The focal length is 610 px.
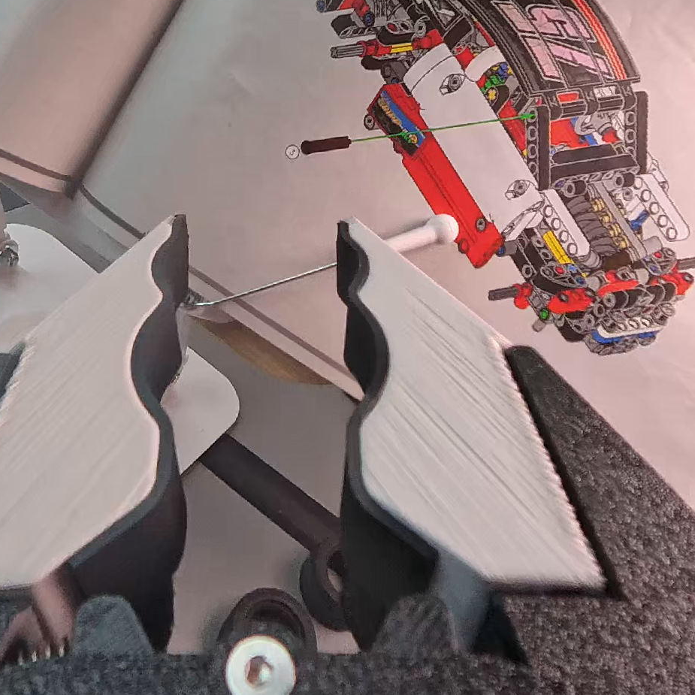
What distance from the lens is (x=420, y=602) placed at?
65mm

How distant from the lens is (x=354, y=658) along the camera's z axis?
0.186ft

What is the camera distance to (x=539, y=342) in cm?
22.3

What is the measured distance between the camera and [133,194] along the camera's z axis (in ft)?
0.636

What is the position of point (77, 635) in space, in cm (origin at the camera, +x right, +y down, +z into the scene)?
(-2.7, 2.8, 6.0)

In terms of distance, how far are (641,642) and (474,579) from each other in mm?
15

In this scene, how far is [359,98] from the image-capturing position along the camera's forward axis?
0.192m

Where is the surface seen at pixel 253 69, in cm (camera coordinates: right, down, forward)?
(-3.1, -9.2, 18.8)

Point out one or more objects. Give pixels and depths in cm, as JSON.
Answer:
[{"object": "open instruction booklet", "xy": [443, 46], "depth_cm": 18.9}]

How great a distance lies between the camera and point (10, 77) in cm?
17.3

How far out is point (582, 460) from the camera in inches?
3.26

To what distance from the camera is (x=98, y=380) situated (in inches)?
3.33
